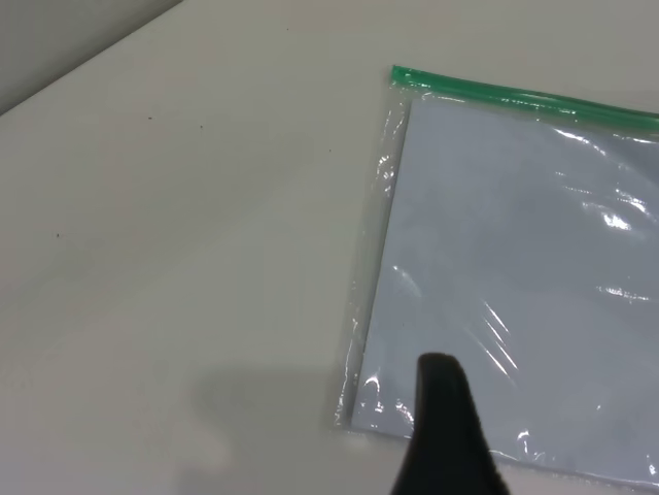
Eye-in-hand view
Can you tell how far point x=135, y=273 is from the camera? Roughly is fine. -> Approx. 16 inches.
Using depth, how far is point x=88, y=65 from point x=462, y=188? Roughly is fine. -> Approx. 10 inches.
How far is it from point x=313, y=210 over to point x=135, y=273? Roughly is fine. -> Approx. 5 inches.
From the camera, how far is point x=462, y=188? Roughly is fine. -> Approx. 16 inches.
does point x=327, y=426 exceed 9.7 inches in distance from the camera
True or false? -> True.
